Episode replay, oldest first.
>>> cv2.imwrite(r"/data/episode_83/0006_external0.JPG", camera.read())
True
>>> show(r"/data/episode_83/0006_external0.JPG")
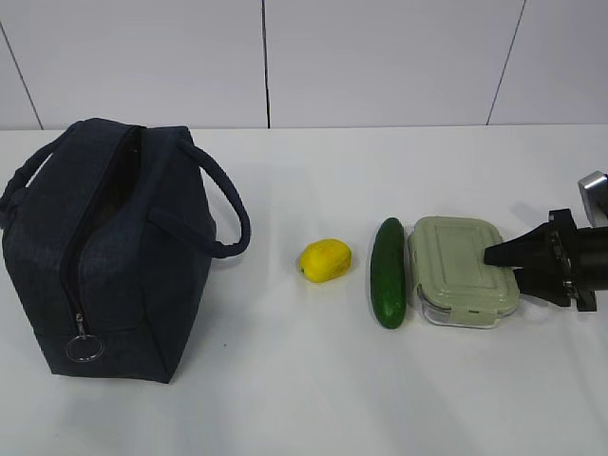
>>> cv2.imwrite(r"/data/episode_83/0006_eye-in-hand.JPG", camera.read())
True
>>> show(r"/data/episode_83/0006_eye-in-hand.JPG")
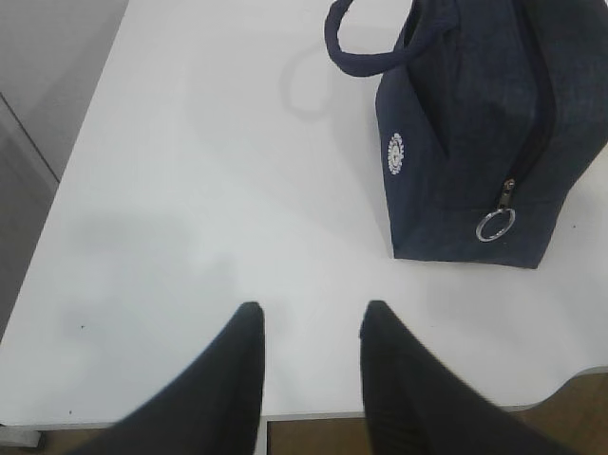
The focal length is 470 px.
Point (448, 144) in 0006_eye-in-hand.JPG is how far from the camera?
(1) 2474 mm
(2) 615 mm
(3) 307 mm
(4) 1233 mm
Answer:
(3)
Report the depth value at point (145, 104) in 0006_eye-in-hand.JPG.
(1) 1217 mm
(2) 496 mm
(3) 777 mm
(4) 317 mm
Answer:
(2)
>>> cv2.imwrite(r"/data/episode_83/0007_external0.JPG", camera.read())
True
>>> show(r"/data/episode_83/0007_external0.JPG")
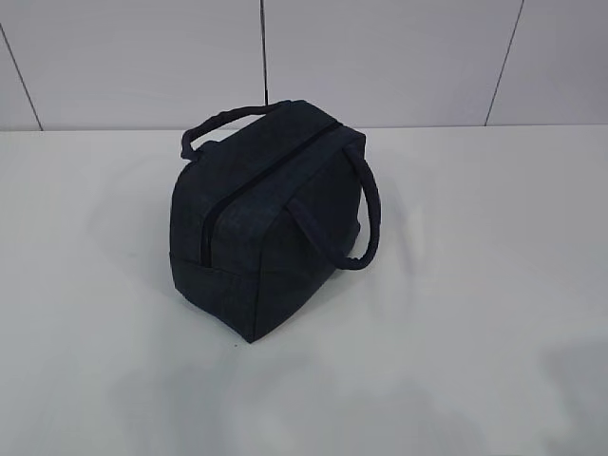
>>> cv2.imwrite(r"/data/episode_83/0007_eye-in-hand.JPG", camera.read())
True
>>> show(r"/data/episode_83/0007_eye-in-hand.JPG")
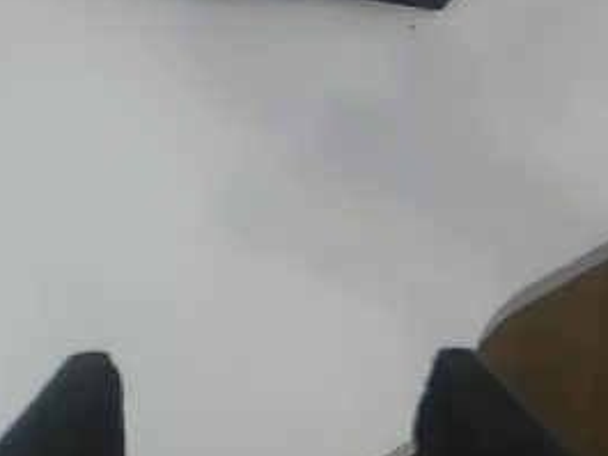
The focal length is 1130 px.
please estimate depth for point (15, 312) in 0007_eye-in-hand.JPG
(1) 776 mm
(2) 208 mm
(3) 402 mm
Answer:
(3)
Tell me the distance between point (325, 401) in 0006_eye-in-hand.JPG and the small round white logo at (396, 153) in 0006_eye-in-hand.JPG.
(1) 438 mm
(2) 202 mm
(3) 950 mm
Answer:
(2)
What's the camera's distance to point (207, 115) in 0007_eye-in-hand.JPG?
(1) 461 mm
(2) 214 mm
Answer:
(1)
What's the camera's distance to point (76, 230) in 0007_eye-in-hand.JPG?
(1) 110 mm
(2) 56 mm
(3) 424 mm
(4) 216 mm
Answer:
(3)
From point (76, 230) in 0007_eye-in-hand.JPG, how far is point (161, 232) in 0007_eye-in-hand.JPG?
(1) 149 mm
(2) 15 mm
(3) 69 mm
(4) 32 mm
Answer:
(4)
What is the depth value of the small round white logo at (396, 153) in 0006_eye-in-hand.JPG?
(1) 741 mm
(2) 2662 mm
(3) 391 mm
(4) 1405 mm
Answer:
(3)
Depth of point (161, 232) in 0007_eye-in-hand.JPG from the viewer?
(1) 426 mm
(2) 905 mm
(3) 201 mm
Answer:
(1)
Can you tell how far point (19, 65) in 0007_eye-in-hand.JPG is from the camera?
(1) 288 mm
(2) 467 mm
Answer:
(2)
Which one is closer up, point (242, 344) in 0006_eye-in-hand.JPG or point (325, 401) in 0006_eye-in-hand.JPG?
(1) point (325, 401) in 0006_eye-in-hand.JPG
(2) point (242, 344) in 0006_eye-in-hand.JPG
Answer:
(2)
